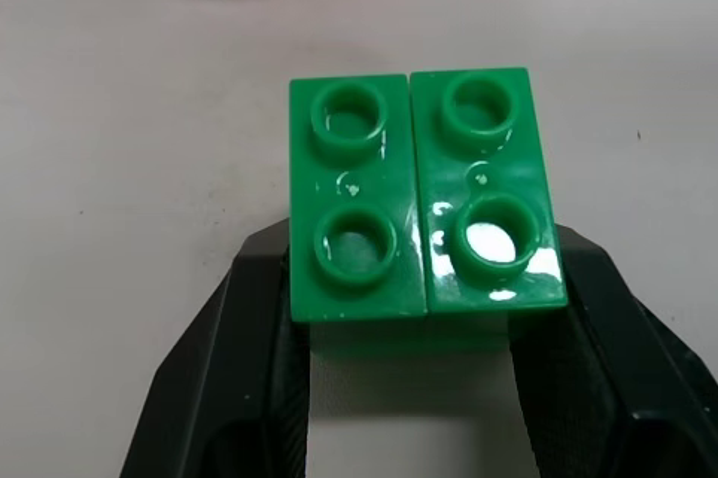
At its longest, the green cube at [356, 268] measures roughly 3.2 centimeters.
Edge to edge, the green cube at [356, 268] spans 1.6 centimeters.
